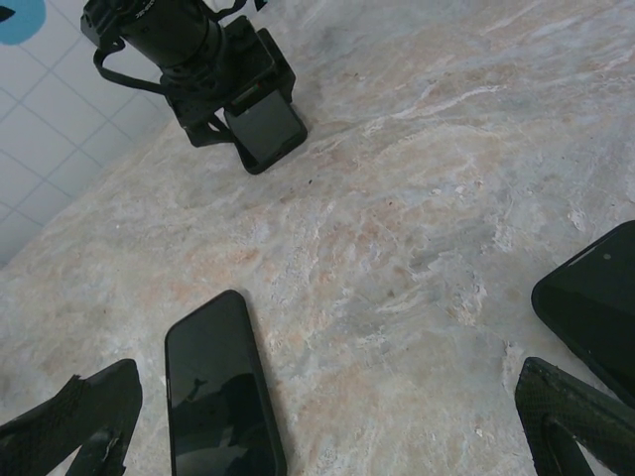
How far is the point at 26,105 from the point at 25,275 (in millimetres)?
248

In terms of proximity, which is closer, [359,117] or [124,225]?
[359,117]

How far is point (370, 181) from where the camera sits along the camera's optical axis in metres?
0.313

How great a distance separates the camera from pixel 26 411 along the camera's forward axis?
35.8cm

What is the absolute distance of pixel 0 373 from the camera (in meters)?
0.413

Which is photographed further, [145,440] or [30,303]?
[30,303]

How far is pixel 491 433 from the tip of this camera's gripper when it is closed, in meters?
0.134

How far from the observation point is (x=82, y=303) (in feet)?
1.356

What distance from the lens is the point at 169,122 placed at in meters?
0.570

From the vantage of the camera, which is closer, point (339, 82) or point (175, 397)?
point (175, 397)

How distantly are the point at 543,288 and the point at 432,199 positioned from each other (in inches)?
3.94

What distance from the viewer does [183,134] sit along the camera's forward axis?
20.73 inches

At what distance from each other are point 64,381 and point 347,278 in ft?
0.948

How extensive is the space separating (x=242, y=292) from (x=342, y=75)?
0.259 metres

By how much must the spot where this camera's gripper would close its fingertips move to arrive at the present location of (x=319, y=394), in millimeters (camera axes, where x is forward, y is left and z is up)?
(141, 3, -60)

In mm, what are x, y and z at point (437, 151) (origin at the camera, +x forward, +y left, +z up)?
(299, -89, 67)

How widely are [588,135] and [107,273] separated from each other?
45.5 centimetres

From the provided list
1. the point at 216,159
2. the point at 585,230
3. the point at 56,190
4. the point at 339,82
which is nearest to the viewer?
the point at 585,230

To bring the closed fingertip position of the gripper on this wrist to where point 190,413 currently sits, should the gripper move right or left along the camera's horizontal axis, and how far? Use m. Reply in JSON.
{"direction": "left", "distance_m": 0.091}

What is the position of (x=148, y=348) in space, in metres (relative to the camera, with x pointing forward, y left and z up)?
(0.328, 0.147, -0.094)

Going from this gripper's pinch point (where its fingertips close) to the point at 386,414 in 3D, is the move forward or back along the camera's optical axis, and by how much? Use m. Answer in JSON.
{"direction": "forward", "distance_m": 0.117}

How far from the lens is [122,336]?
352 mm

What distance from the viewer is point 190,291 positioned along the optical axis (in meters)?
0.342

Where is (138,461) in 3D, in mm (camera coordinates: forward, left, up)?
(270, 129, -157)

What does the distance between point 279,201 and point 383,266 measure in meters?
0.130

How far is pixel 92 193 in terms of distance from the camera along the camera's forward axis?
0.559 m

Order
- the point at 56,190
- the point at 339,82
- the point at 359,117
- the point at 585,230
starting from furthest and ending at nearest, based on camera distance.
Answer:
the point at 56,190
the point at 339,82
the point at 359,117
the point at 585,230
